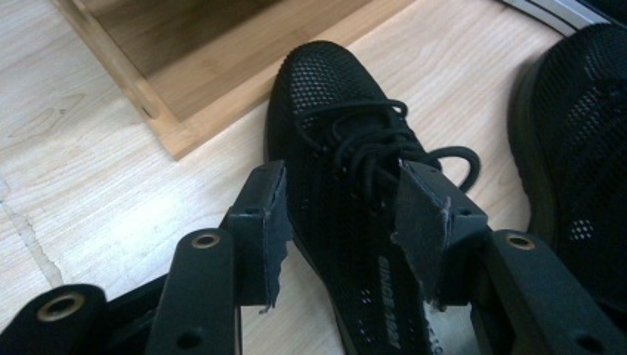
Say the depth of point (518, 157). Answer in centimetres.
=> 25.3
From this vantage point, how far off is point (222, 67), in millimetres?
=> 274
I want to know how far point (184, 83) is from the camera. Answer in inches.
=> 10.5
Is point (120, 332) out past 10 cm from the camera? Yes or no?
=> no
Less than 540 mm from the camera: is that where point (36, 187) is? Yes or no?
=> yes
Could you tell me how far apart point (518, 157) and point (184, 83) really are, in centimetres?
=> 27.7
